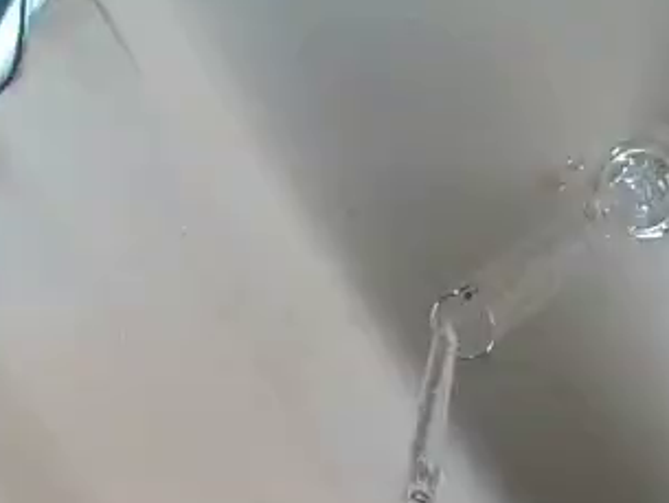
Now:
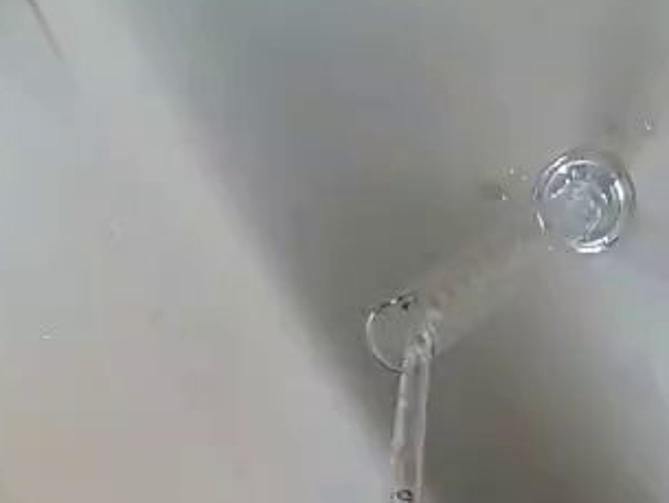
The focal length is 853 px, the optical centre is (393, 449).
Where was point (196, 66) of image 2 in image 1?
[262, 72]
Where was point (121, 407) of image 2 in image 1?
[195, 399]
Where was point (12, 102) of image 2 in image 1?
[88, 112]
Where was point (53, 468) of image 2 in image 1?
[131, 459]
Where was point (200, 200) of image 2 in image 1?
[268, 200]
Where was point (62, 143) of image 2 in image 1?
[136, 150]
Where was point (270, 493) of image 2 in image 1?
[339, 479]
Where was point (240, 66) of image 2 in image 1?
[304, 70]
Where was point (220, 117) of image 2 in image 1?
[285, 119]
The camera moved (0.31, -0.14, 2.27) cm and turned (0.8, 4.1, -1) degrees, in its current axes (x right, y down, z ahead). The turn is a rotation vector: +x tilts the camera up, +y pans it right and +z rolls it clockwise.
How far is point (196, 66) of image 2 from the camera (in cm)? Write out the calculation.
In image 1: (262, 72)
Lens distortion: small
With the camera's turn undone = (262, 72) rotated by (-0.8, -4.1, 1) degrees = (206, 78)
Disparity in y = 78 − 66 = 12 px
Pixels from centre = 78 − 449 = -371 px
Depth = (focal length × move down − pixels from centre × move ahead) ÷ disparity = (853 × (-0.14) − (-371) × 2.27) ÷ 12 = (-119.42 − (-842.17)) ÷ 12 = 722.75 ÷ 12 = 60.2 cm
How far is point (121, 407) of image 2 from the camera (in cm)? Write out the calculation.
In image 1: (195, 399)
Lens distortion: small
With the camera's turn undone = (195, 399) rotated by (-0.8, -4.1, 1) degrees = (130, 406)
Disparity in x = 130 − 121 = 9 px, too small to triangulate
Estimated depth ≈ 80.1 cm
